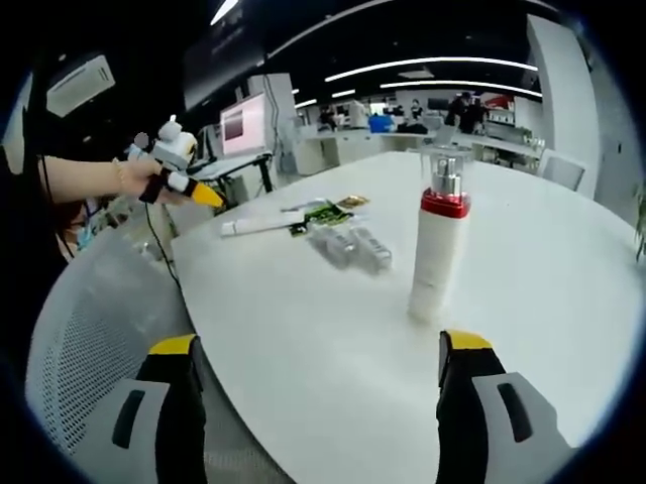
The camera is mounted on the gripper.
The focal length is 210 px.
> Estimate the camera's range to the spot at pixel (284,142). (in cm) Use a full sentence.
The camera sees the spot at pixel (284,142) at a depth of 378.9 cm.
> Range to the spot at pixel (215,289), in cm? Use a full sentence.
In camera coordinates, the spot at pixel (215,289) has a depth of 29.9 cm.
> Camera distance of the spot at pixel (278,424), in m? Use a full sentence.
The estimated depth of the spot at pixel (278,424) from the camera is 0.128 m.
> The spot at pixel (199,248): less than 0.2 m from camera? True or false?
False.
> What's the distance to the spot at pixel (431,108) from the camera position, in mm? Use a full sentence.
From the viewpoint of this photo, the spot at pixel (431,108) is 4164 mm away.
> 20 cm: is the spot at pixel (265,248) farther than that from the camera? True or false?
True.
